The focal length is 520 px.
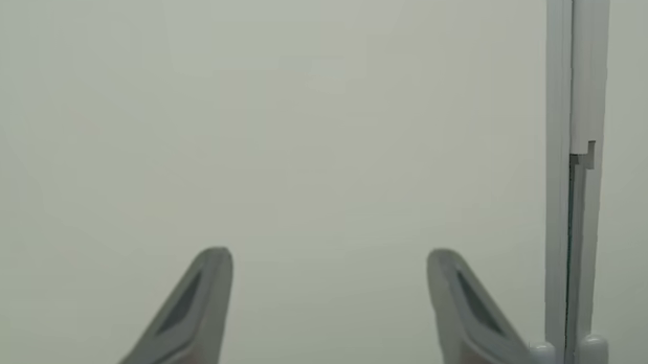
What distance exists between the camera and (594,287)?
0.638m

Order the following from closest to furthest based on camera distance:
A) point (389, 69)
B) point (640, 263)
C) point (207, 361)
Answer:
1. point (207, 361)
2. point (389, 69)
3. point (640, 263)

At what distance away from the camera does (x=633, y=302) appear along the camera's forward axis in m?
0.643

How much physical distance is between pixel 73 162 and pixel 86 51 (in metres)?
0.123

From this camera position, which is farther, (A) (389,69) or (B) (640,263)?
(B) (640,263)

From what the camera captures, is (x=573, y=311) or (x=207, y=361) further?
(x=573, y=311)

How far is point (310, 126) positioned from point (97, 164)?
24.4cm

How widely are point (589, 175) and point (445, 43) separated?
239mm

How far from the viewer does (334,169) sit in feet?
1.949

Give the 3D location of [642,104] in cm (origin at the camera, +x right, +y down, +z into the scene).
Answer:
(37.2, -9.1, 58.6)

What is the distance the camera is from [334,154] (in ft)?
1.935

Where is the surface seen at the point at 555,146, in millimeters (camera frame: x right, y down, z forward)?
(275, -41, 598)

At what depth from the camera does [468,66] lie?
574mm

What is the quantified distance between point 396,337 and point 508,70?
0.352 meters

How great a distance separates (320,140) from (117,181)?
23.7 centimetres

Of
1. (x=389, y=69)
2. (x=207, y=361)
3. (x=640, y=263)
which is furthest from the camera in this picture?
(x=640, y=263)

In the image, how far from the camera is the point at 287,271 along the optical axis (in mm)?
620

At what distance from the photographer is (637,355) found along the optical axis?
66.3 cm

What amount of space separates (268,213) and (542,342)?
15.69 inches

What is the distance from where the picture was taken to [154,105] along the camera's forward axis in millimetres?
576

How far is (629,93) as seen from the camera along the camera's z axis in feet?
1.915

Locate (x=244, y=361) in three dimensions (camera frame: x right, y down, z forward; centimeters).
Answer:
(-10.2, 23.3, 64.5)

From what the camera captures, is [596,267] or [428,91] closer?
[428,91]
